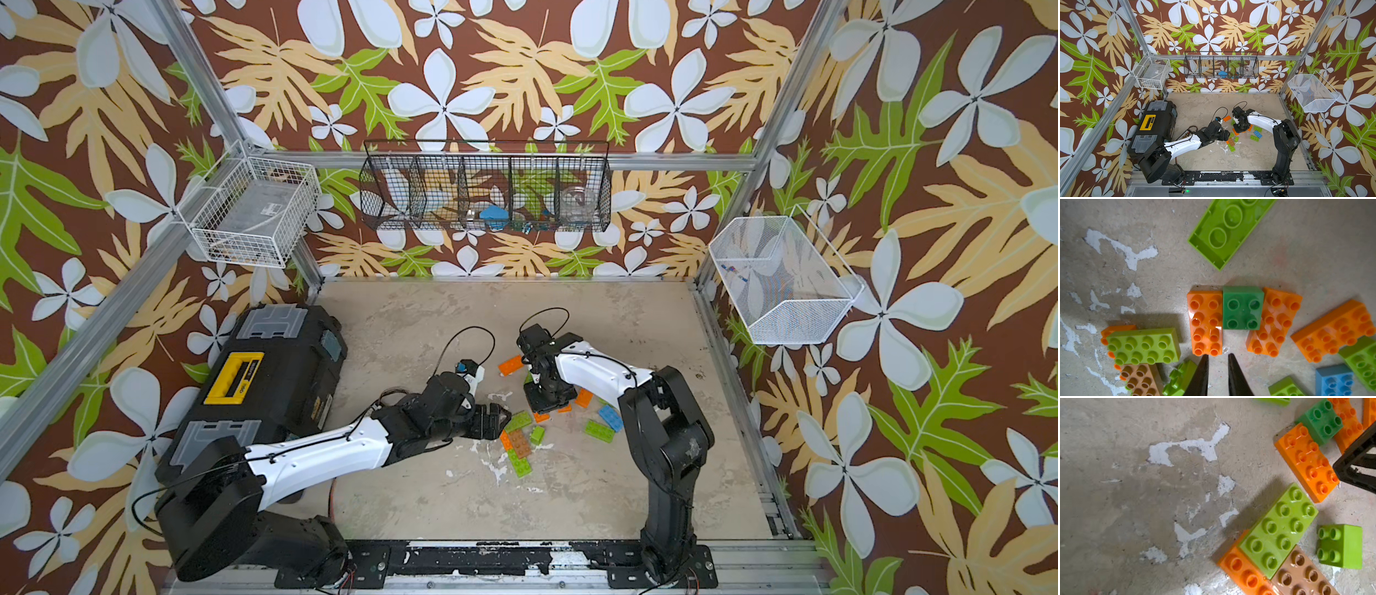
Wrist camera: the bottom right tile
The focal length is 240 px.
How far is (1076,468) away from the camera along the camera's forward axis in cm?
17.2

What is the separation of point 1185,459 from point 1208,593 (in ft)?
0.292

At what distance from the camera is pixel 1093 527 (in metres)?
0.171

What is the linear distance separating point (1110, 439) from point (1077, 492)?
0.036 metres

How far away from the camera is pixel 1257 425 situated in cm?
20.1

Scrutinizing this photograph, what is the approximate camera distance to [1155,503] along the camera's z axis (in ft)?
0.586

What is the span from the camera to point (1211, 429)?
0.631ft

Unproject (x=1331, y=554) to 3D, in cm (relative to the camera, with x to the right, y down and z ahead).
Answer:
(9.0, 4.4, 17.9)

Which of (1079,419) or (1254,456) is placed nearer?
(1079,419)

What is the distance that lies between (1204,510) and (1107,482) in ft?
0.201

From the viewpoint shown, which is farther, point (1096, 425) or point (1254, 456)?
point (1254, 456)

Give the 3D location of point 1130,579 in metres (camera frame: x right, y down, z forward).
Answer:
(-0.049, 0.047, 0.171)

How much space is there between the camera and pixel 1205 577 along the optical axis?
180mm

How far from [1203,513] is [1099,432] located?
8.1 centimetres

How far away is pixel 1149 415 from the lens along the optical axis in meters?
0.184

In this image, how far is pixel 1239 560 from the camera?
6.81 inches

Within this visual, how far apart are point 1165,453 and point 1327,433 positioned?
0.133 meters

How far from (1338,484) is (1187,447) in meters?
0.142

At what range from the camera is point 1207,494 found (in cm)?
18.6

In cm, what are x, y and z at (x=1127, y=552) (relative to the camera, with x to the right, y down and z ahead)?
(-5.2, 3.2, 17.3)
